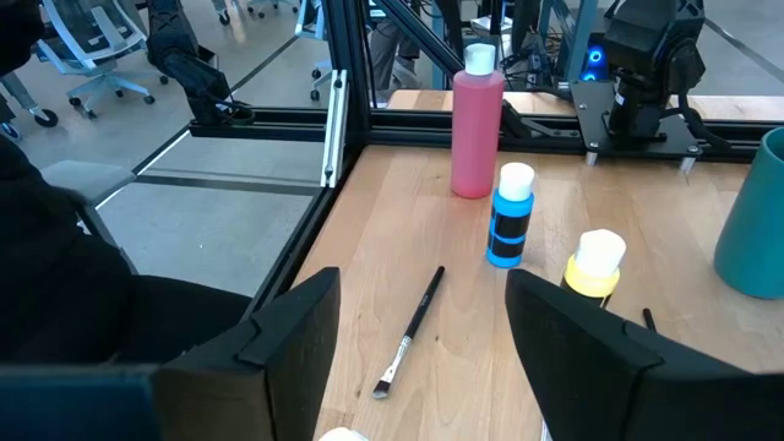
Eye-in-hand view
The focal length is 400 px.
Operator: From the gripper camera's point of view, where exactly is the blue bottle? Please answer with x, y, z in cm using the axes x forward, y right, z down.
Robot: [33.0, 10.1, -1.7]
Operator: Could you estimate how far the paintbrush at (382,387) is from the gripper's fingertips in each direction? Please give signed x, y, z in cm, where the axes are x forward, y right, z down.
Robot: [18.2, -1.6, 10.6]
